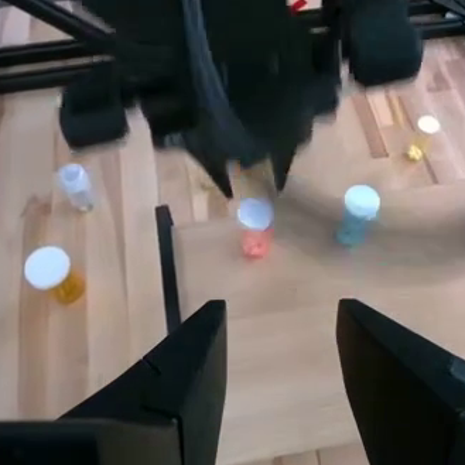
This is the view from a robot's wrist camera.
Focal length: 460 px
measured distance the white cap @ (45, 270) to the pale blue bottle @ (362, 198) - 33cm
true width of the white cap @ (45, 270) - 4cm
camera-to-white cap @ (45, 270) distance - 47cm
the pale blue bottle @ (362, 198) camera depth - 34cm
